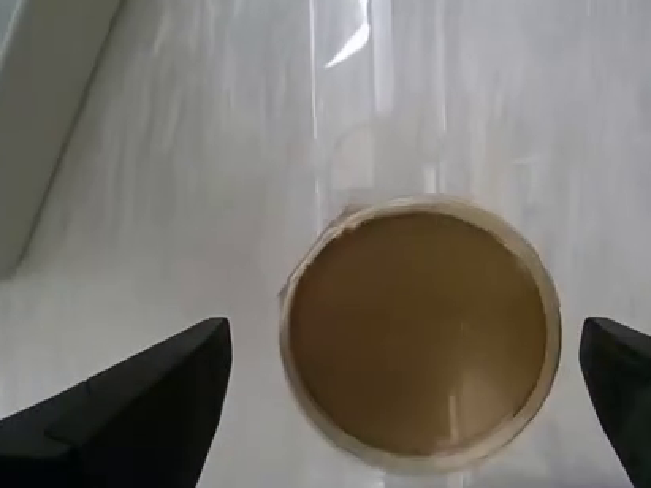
point column 620, row 216 camera distance	22cm
the wide tan-topped jar near column 418, row 333 observed depth	10cm
lens-to-point column 347, row 187 distance	22cm
measured depth of point column 271, row 285	23cm
distance between point column 620, row 216 and the wide tan-topped jar near column 418, row 333	16cm
which farther point column 38, row 365 vs point column 385, row 241	Point column 38, row 365
distance camera to point column 336, row 395	11cm
point column 385, row 241 to point column 336, row 395 straight line	3cm
